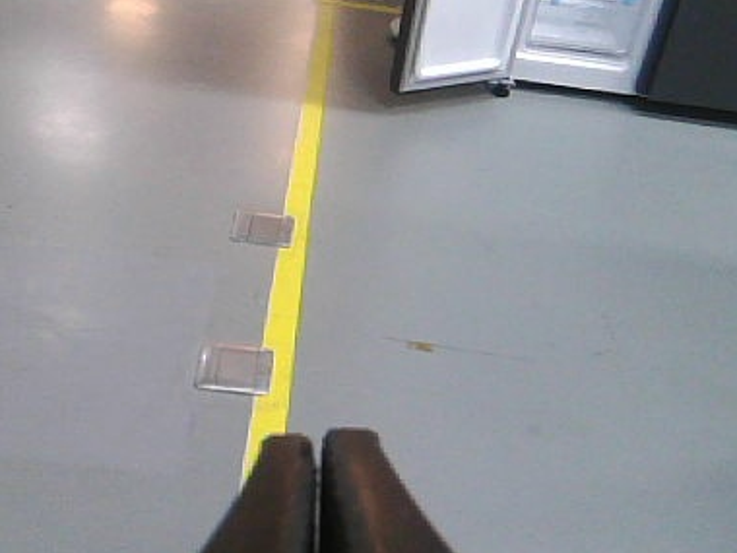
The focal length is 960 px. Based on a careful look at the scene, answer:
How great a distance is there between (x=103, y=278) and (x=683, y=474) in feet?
3.294

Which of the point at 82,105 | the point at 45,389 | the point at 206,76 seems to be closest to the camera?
the point at 45,389

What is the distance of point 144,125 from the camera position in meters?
2.204

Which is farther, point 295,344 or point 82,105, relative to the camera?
point 82,105

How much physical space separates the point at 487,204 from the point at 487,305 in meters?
0.398

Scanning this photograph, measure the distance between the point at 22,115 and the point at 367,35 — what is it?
1148 mm

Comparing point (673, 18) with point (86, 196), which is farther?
point (673, 18)

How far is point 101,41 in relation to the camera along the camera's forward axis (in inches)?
101.77

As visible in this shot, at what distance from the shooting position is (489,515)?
134.7 centimetres

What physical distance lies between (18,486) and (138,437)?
17.9 cm

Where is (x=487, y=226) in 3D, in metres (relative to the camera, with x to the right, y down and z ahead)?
(0.250, -0.106, 2.025)

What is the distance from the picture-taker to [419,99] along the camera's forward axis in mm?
2550

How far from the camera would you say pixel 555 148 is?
241.2 centimetres

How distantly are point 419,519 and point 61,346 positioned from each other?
1.500 m

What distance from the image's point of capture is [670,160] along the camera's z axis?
243.5cm

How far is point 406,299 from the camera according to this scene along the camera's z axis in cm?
175.6

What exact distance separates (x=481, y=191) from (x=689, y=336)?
58.1cm

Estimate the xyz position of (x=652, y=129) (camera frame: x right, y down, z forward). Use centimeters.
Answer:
(75.1, -39.2, 259.2)

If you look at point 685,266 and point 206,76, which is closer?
point 685,266

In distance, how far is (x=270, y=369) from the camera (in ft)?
5.034

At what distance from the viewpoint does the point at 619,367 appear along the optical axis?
5.496 ft

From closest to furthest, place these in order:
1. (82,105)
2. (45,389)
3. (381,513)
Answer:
(381,513) < (45,389) < (82,105)

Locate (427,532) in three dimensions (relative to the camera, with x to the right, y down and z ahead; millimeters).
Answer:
(6, 24, 92)
